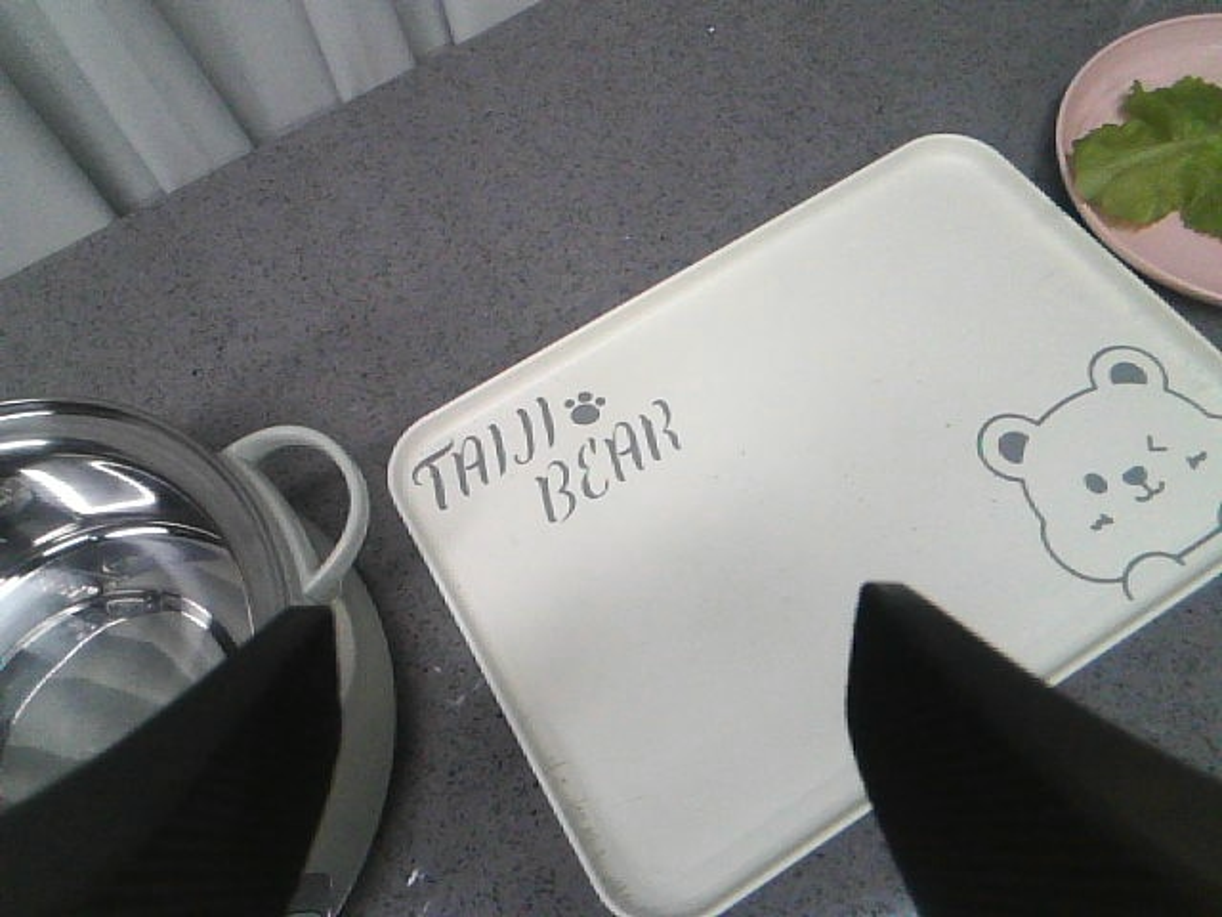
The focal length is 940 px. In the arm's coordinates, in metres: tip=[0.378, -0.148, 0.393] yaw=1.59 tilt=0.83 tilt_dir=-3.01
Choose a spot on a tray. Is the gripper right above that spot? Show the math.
Tray: pixel (913, 386)
Spot straight below the gripper: (663, 802)
Gap right in the picture ≈ 0.134 m
Gap up in the picture ≈ 0.193 m
Picture right, in the arm's axes = (cos(yaw), sin(yaw)) = (cos(1.59), sin(1.59)) = (-0.019, 1.000)
Picture up, in the arm's axes = (-sin(yaw), cos(yaw)) = (-1.000, -0.019)
Move = gap right × picture right + gap up × picture up = 0.134 × (-0.019, 1.000) + 0.193 × (-1.000, -0.019) = (-0.196, 0.130) m
New position = tip + move = (0.378, -0.148) + (-0.196, 0.130) = (0.182, -0.018) m
Distance to move = √((-0.196)² + 0.130²) = 0.235 m
Lined up (within 0.02 m)? 0.235 ≥ 0.02, so no
